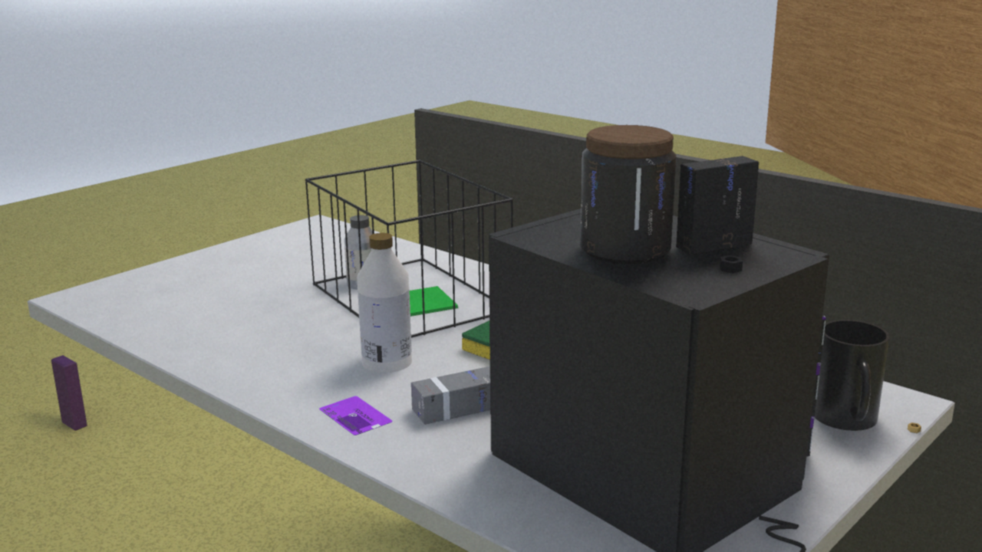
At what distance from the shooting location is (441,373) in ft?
4.446

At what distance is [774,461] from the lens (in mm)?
1034

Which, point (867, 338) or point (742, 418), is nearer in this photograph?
point (742, 418)

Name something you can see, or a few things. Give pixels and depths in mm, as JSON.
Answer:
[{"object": "card", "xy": [355, 415], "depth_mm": 1249}, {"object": "jar", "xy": [627, 193], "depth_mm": 959}]

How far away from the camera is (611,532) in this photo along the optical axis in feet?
3.346

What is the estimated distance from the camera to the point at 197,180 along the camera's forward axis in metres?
5.511

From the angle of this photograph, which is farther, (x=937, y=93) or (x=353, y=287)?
(x=937, y=93)

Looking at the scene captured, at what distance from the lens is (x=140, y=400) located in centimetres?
314.6

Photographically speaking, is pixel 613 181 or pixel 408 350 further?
pixel 408 350

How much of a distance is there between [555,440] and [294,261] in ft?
2.722

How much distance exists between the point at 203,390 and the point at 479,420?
364mm

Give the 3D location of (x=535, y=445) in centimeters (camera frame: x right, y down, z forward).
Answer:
(4.7, 18.0, 109.6)

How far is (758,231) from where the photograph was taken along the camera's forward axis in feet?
5.582

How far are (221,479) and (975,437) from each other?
1.879m

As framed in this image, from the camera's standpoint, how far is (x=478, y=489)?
1095 mm

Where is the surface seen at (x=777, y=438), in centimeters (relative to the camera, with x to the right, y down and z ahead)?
(28.5, 16.2, 102.6)

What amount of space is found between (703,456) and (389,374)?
52.7cm

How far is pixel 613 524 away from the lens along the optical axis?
1028mm
